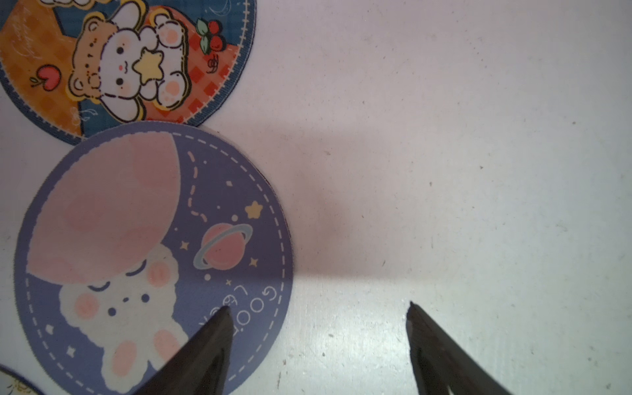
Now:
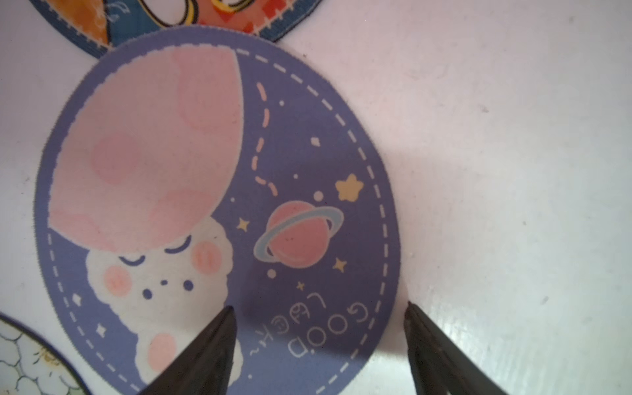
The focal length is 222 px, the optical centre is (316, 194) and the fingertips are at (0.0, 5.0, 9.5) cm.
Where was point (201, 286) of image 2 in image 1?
[155, 296]
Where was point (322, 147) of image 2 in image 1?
[234, 186]
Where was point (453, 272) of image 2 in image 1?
[327, 254]
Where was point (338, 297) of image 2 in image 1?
[255, 285]
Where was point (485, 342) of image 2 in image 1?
[355, 298]
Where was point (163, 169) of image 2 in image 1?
[123, 215]
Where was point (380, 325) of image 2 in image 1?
[285, 299]
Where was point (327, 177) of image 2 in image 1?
[239, 204]
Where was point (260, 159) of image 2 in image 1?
[193, 199]
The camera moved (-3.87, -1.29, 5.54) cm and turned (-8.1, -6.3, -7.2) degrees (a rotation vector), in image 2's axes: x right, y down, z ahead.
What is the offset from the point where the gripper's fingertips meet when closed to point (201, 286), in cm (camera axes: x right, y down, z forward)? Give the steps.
Same point in image 1: (155, 296)
Lens distortion: small
Corrected for the turn = (155, 296) rotated by (8.1, 6.3, 7.2) degrees = (187, 238)
Shift in y = 238 - 286 = -48 px
Pixels from centre = 238 - 194 = 44 px
Depth = (focal length × move down - pixels from centre × move ahead) / shift = (222 × (-1.29) - 44 × 5.54) / (-48) = (-286.38 - 243.76) / (-48) = -530.14 / (-48) = 11.0 cm
Right of the camera ≈ -5.7 cm
Down from the camera ≈ 4.3 cm
Offset = (right, down, depth) - fingertips = (-5.7, 4.3, 11.0) - (0.0, 5.0, 9.5) = (-5.7, -0.7, 1.5) cm
Would closing now pinch that exact spot? no
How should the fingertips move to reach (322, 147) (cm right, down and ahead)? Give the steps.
Same point in image 1: (234, 186)
Lens distortion: small
Corrected for the turn = (234, 186) rotated by (8.1, 6.3, 7.2) degrees = (263, 146)
Shift in x = 263 - 322 = -59 px
Pixels from centre = 263 - 316 = -53 px
Depth = (focal length × move right - pixels from centre × move ahead) / shift = (222 × (-3.87) - (-53) × 5.54) / (-59) = (-859.14 - (-293.62)) / (-59) = -565.52 / (-59) = 9.6 cm
Right of the camera = (x - centre x) × depth / focal length = (322 - 316) × 9.6 / 222 = 0.3 cm
Down from the camera = (y - centre y) × depth / focal length = (147 - 194) × 9.6 / 222 = -2.0 cm
Offset = (right, down, depth) - fingertips = (0.3, -2.0, 9.6) - (0.0, 5.0, 9.5) = (0.3, -7.0, 0.1) cm
Would closing now pinch that exact spot? no
